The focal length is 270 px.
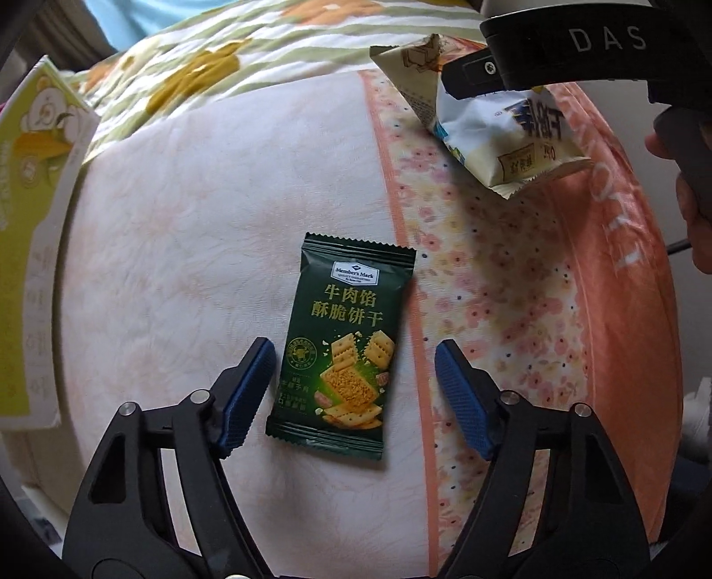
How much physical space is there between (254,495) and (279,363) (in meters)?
0.079

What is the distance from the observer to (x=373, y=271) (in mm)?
129

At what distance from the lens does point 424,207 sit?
0.149 meters

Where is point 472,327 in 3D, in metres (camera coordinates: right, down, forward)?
(0.059, 0.026, 0.129)

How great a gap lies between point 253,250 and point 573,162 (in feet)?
0.608

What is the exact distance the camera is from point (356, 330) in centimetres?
12.0

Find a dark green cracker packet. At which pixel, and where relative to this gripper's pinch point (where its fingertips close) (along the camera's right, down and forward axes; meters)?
(347, 348), offset (-0.004, -0.003, -0.013)

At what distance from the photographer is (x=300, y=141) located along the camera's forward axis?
0.170 metres

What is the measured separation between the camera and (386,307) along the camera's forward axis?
0.406 ft

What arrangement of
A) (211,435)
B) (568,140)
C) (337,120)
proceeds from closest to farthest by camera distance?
1. (211,435)
2. (568,140)
3. (337,120)

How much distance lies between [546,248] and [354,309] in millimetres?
124

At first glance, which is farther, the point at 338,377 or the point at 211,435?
the point at 338,377

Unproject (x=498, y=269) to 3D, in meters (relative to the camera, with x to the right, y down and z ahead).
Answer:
(0.078, -0.003, 0.137)

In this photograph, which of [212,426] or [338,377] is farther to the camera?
[338,377]

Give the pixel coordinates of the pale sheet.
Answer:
(200, 267)

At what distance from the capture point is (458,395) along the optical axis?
0.096 m

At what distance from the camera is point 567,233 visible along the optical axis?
14.3cm

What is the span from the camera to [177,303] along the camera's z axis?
137 mm

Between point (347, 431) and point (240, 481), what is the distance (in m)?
0.070
